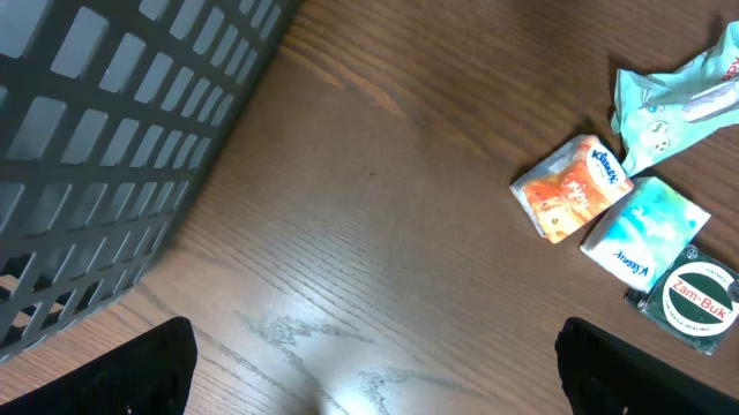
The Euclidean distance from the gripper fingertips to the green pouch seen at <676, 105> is 12 in.
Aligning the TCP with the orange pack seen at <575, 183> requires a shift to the right.
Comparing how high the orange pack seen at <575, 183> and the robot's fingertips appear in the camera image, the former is higher.
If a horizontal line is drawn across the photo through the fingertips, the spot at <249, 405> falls below it.
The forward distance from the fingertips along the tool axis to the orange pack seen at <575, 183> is 7 in.
